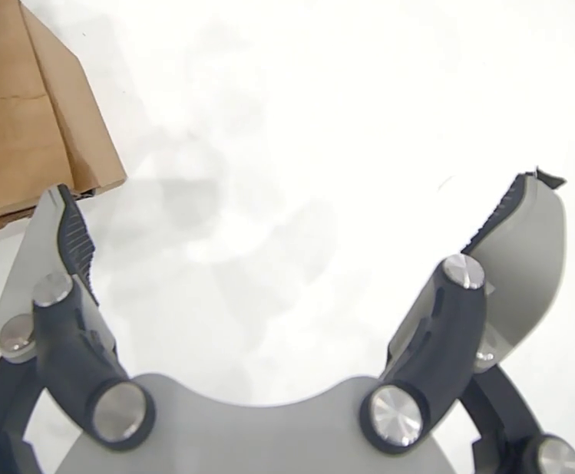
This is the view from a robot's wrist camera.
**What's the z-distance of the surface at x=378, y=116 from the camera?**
I'd estimate 24.9cm.

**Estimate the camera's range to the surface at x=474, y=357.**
Maybe 7.4cm.

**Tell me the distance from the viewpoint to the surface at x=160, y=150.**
About 21.3cm from the camera.

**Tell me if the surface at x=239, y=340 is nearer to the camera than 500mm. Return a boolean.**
True

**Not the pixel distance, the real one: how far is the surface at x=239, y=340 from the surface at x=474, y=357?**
I get 19.7cm.

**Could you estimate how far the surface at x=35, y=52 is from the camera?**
It's roughly 11.8cm from the lens.

